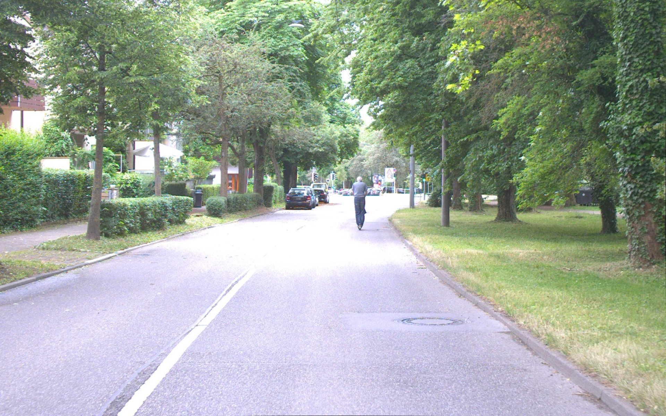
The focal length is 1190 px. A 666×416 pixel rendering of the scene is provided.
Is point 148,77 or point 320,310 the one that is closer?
point 320,310

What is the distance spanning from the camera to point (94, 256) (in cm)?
2492

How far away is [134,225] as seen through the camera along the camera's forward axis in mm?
30354

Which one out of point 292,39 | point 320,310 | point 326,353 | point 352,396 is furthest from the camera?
point 292,39

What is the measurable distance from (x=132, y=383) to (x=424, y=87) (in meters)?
31.1

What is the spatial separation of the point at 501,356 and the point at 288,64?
57.8m

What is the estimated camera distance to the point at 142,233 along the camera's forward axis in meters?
31.8

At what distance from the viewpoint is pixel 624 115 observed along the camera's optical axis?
71.4 ft

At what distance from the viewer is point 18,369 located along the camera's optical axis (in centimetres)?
984

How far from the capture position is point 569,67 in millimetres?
21338

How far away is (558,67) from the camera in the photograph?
20744 mm

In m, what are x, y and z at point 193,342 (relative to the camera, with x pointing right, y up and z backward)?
(-1.34, -1.34, -11.60)

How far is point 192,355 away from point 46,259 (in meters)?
13.9

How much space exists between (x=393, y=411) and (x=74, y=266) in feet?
48.7

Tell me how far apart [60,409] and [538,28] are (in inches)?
570

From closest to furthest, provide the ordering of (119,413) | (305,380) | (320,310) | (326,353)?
1. (119,413)
2. (305,380)
3. (326,353)
4. (320,310)

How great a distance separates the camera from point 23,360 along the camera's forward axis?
34.4ft

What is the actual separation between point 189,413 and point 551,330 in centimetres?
483

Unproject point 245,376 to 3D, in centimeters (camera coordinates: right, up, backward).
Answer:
(-69, -138, -954)

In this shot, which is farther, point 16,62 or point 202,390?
point 16,62

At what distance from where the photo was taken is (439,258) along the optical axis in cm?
2392

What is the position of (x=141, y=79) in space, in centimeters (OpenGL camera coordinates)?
(-422, 276, -2654)

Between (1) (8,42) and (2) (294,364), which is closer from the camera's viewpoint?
(2) (294,364)
